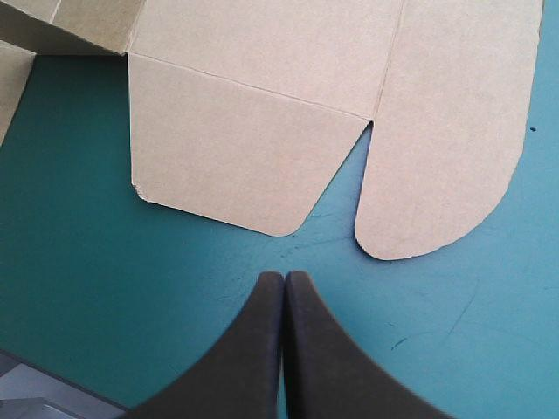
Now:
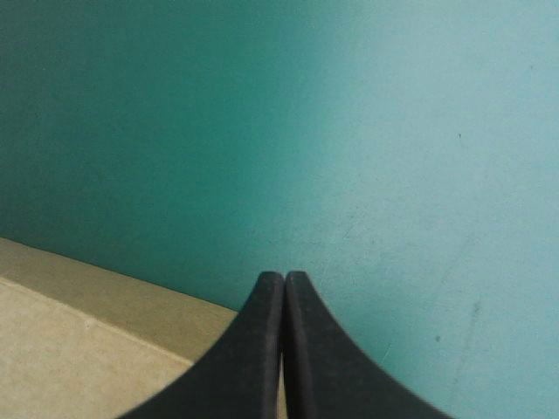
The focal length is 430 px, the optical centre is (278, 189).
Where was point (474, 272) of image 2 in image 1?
out of view
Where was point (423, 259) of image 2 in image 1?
out of view
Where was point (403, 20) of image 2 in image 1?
out of view
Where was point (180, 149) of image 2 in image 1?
out of view
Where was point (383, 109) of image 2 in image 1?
out of view
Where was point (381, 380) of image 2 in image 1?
on the gripper
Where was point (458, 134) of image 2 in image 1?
out of view
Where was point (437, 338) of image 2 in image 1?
out of view
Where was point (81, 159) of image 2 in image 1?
out of view
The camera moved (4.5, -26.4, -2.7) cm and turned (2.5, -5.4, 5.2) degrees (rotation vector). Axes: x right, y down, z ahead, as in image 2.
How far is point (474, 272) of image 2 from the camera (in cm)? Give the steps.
Match in image 1: out of view, so can't triangulate
Depth ≈ 34.9 cm
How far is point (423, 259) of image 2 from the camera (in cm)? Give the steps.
Match in image 1: out of view, so can't triangulate
Depth ≈ 35.9 cm
